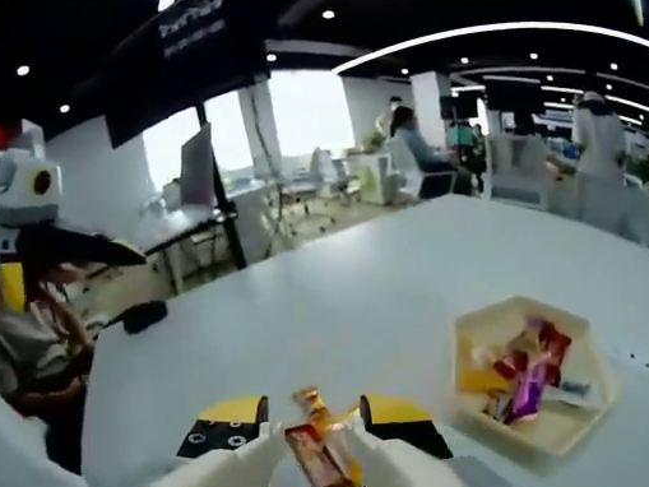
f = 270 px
<question>Quick one: the surface at 421,389 or the surface at 135,184, which is farther out from the camera?</question>
<answer>The surface at 135,184.</answer>
<question>How far into the scene is the surface at 225,129, counting from the camera (m)?</question>
<answer>4.28 m.</answer>
<question>Which is at a greater distance from the camera, the surface at 286,51 or the surface at 151,165?</question>
<answer>The surface at 151,165.</answer>
<question>At what distance from the camera does the surface at 223,103 appear (m)?</question>
<answer>4.09 m.</answer>
<question>Tell me how far into the scene the surface at 244,97 sits, measured from the camera. Use m.</question>
<answer>4.16 m.</answer>
